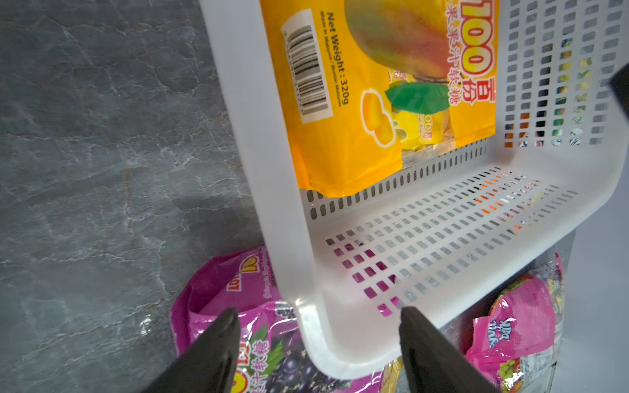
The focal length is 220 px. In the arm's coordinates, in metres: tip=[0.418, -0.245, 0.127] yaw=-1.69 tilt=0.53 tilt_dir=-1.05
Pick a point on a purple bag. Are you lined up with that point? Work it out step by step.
Purple bag: pixel (234, 281)
Where the gripper would land: (264, 237)
Offset right in the image: about -0.029 m
Offset up in the image: about -0.012 m
Image right, in the arm's axes = (cos(yaw), sin(yaw)) = (cos(-1.69), sin(-1.69)) = (-0.119, -0.993)
Image up, in the arm's axes = (-sin(yaw), cos(yaw)) = (0.993, -0.119)
Move = offset right * image right + offset up * image up = -0.029 * (-0.119, -0.993) + (-0.012) * (0.993, -0.119) = (-0.008, 0.030) m
Target = tip + move = (0.418, -0.245) + (-0.008, 0.030) = (0.410, -0.215) m
Distance to move = sqrt((-0.008)^2 + 0.030^2) = 0.031 m
Lined up (within 0.02 m)? 0.031 >= 0.02, so no
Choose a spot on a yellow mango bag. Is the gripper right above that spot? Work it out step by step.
Yellow mango bag: pixel (385, 68)
Where the gripper would land: (264, 237)
Offset right in the image: about 0.070 m
Offset up in the image: about 0.116 m
Image right, in the arm's axes = (cos(yaw), sin(yaw)) = (cos(-1.69), sin(-1.69)) = (-0.119, -0.993)
Image up, in the arm's axes = (-sin(yaw), cos(yaw)) = (0.993, -0.119)
Move = offset right * image right + offset up * image up = 0.070 * (-0.119, -0.993) + 0.116 * (0.993, -0.119) = (0.107, -0.083) m
Target = tip + move = (0.418, -0.245) + (0.107, -0.083) = (0.525, -0.328) m
Distance to move = sqrt(0.107^2 + (-0.083)^2) = 0.135 m
Lined up (within 0.02 m)? 0.135 >= 0.02, so no
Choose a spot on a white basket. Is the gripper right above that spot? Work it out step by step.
White basket: pixel (448, 250)
Where the gripper would land: (264, 237)
Offset right in the image: about 0.129 m
Offset up in the image: about -0.006 m
Image right, in the arm's axes = (cos(yaw), sin(yaw)) = (cos(-1.69), sin(-1.69)) = (-0.119, -0.993)
Image up, in the arm's axes = (-sin(yaw), cos(yaw)) = (0.993, -0.119)
Move = offset right * image right + offset up * image up = 0.129 * (-0.119, -0.993) + (-0.006) * (0.993, -0.119) = (-0.021, -0.127) m
Target = tip + move = (0.418, -0.245) + (-0.021, -0.127) = (0.397, -0.372) m
Distance to move = sqrt((-0.021)^2 + (-0.127)^2) = 0.129 m
Lined up (within 0.02 m)? 0.129 >= 0.02, so no
